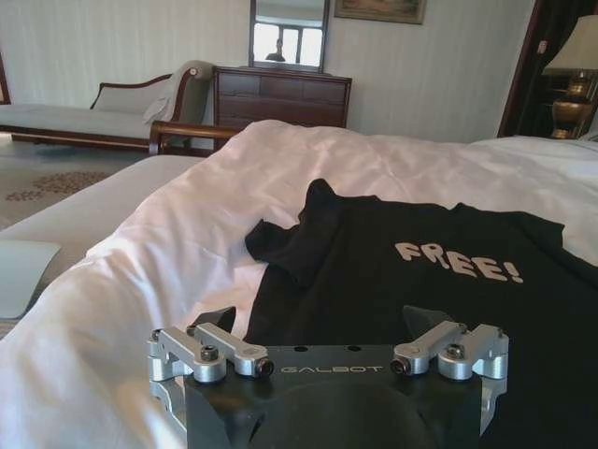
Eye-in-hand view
### Which one is farther, camera-wise: the spot at pixel (x=374, y=331) or the spot at pixel (x=63, y=127)?
Between the spot at pixel (x=374, y=331) and the spot at pixel (x=63, y=127), the object deeper in the scene is the spot at pixel (x=63, y=127).

### Depth of the spot at pixel (x=47, y=324) from the viewer in cm?
The spot at pixel (x=47, y=324) appears at a camera distance of 27.3 centimeters.

### What's the range from the camera to the spot at pixel (x=547, y=238) in cm?
Measured from the camera, the spot at pixel (x=547, y=238) is 55.8 centimeters away.

### At what distance from the camera does the spot at pixel (x=90, y=57) appear in cm?
From the viewpoint of this photo, the spot at pixel (x=90, y=57) is 344.7 centimeters away.

